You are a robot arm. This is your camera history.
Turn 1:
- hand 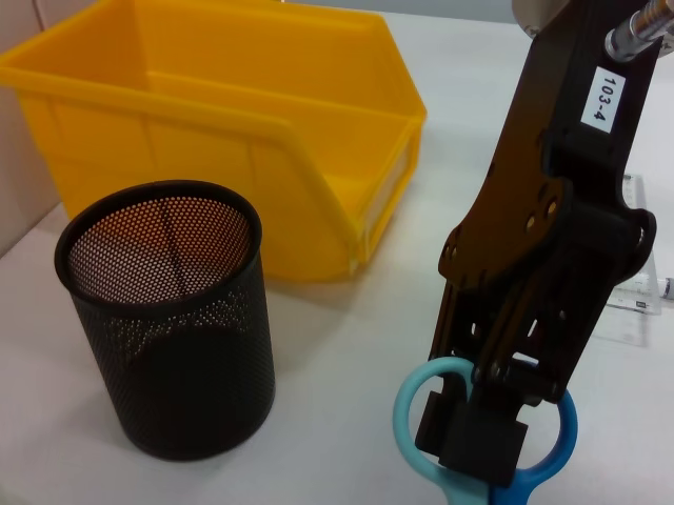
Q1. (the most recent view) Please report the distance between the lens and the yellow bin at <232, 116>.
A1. The yellow bin at <232, 116> sits about 31.1 centimeters away.

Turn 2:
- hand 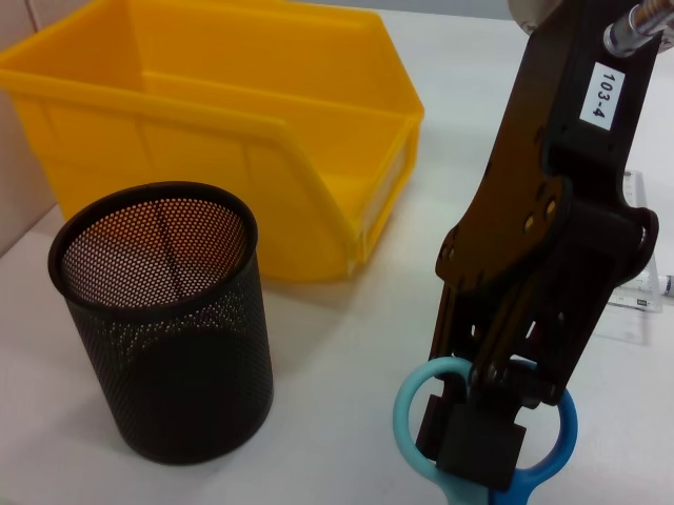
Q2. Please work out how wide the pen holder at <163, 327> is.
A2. 7.6 centimeters, roughly.

